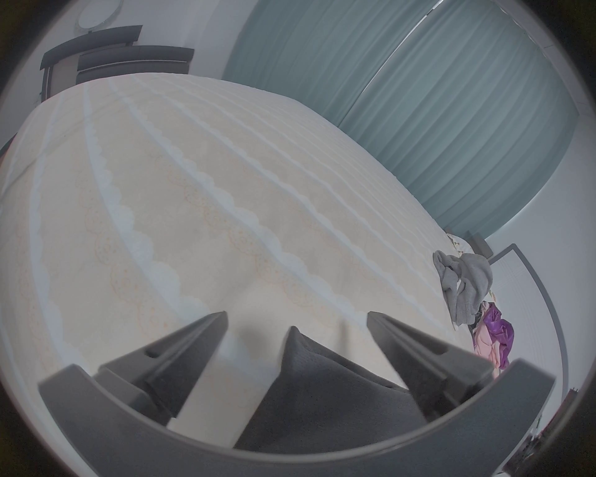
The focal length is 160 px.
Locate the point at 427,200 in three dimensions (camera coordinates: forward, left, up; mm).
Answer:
(1124, -1112, 327)

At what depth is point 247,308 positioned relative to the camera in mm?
92

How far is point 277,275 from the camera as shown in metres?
0.115

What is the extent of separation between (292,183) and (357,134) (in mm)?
1340

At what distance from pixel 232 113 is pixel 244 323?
0.354m

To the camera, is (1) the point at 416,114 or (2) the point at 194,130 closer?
(2) the point at 194,130

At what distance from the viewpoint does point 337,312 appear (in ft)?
0.395

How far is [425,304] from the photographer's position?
0.201 metres

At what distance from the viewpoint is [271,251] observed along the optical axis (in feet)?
0.408

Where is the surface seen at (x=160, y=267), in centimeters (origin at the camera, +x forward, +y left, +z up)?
(7.7, 8.1, -1.7)

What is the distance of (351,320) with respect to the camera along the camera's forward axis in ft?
0.403

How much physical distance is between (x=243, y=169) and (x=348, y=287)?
16.5cm

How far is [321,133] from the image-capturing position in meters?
0.498

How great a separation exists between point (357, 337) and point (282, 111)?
2.042 ft

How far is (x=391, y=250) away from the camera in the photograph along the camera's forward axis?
23.3 centimetres

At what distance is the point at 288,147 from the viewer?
267 mm

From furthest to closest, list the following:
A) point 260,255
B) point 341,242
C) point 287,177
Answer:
point 287,177, point 341,242, point 260,255

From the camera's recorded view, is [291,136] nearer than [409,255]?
No

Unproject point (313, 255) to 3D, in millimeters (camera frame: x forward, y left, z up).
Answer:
(145, -15, -15)

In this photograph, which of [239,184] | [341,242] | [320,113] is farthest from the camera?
[320,113]

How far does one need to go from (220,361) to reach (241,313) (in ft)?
0.097

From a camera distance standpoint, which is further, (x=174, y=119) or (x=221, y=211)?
(x=174, y=119)

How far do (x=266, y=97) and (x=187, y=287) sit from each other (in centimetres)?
73.6
